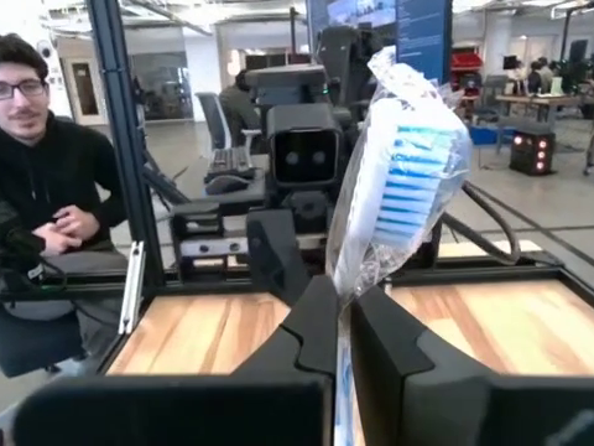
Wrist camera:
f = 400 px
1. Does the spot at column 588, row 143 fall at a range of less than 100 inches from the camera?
No
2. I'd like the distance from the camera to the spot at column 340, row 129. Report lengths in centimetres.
Looks like 26.9 centimetres.
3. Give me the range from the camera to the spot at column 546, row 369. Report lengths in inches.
Close to 19.7 inches.
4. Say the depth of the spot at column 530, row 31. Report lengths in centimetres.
The spot at column 530, row 31 sits about 493.2 centimetres away.
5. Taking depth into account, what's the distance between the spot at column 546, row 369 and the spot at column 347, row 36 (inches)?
It comes to 19.1 inches.
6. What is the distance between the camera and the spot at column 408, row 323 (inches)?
The camera is 3.0 inches from the spot at column 408, row 323.
